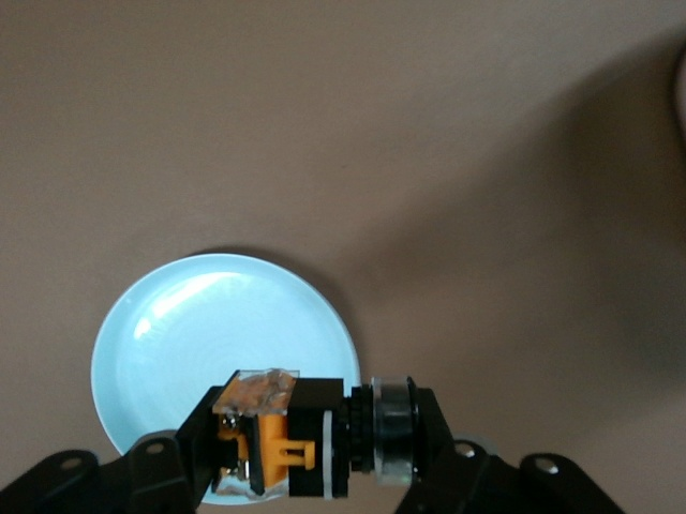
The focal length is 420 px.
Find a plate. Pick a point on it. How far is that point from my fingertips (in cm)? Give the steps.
Where the fingertips would meet: pixel (320, 418), depth ≈ 16.4 cm
Plate: pixel (208, 316), depth ≈ 28.9 cm
Forward = object depth − fingertip depth = 28.9 − 16.4 = 12.5 cm
Right of the fingertips ≈ -8.6 cm
Down from the fingertips ≈ -2.4 cm
Total distance = √(forward² + right² + down²) = √(12.5² + (-8.6)² + (-2.4)²) = 15.4 cm
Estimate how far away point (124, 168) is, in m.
0.282
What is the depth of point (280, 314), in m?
0.290
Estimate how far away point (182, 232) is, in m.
0.290
